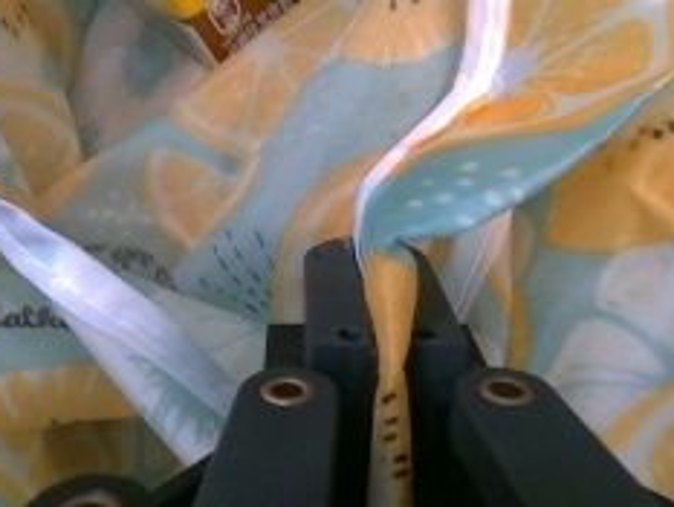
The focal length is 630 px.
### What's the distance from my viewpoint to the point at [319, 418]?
Around 6.5 centimetres

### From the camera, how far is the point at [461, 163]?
Around 8.8 centimetres

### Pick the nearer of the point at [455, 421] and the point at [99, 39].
The point at [455, 421]

